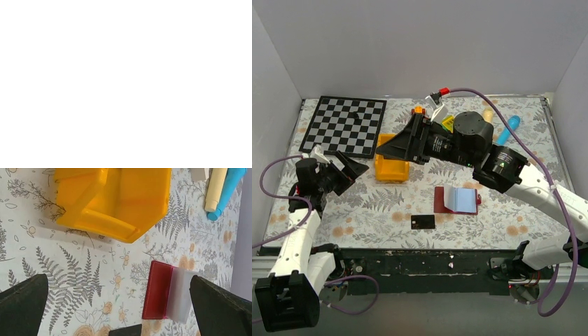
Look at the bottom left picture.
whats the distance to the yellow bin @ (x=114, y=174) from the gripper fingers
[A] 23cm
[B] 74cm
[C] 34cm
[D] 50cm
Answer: [A]
